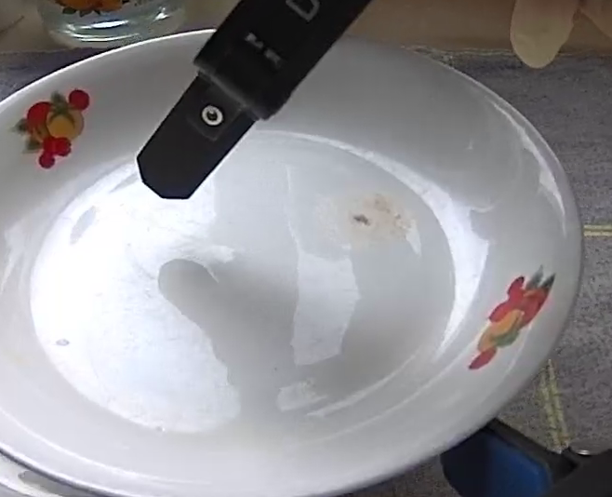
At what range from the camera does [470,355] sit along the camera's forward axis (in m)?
0.149

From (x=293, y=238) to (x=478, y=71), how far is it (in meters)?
0.248

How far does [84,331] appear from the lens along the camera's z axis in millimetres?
163

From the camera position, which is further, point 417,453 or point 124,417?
point 124,417

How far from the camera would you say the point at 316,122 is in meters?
0.217

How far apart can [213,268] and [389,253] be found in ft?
0.152

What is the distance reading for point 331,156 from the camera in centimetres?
21.0

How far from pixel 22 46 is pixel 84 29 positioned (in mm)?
46

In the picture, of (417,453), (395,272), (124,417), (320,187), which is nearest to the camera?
(417,453)

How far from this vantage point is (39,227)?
18.7 centimetres

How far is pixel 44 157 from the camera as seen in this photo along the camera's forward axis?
7.87 inches

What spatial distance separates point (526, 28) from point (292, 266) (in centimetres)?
9.1

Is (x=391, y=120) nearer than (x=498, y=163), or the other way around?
(x=498, y=163)

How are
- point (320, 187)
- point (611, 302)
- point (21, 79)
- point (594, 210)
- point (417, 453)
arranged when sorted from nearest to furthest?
point (417, 453), point (320, 187), point (611, 302), point (594, 210), point (21, 79)

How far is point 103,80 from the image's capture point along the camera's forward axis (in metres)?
0.214

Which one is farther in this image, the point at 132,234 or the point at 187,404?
the point at 132,234

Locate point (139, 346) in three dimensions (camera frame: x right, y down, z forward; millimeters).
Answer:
(-39, 23, 160)

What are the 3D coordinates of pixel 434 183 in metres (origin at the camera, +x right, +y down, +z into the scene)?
(0.037, -0.018, 0.194)

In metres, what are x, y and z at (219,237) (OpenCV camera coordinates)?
(-0.023, -0.003, 0.189)

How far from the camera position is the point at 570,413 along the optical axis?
0.233 m

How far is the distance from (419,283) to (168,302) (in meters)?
0.063

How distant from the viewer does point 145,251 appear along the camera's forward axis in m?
0.184

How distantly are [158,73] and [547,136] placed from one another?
8.54 inches
